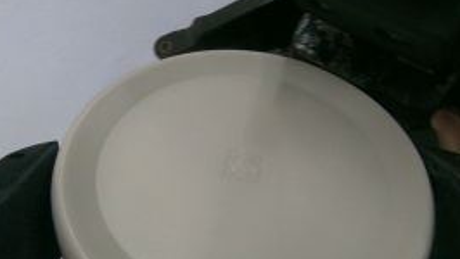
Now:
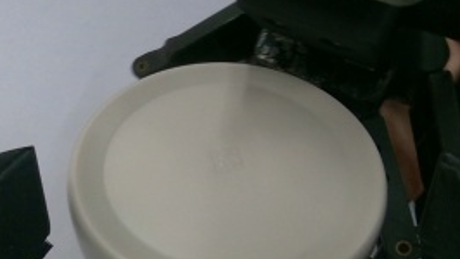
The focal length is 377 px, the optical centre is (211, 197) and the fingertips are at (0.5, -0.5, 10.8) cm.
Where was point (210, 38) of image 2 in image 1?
[243, 21]
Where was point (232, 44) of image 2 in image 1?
[268, 30]
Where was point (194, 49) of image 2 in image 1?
[224, 32]
